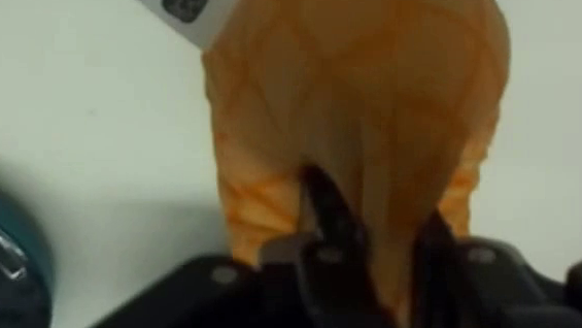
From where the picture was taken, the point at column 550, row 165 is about 0.379 m away.
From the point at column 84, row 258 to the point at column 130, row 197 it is 0.041 m.
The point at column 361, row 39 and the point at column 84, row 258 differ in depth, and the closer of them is the point at column 361, row 39.
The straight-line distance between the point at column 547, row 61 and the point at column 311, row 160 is 0.228 m.
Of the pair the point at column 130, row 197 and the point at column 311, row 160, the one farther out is the point at column 130, row 197.
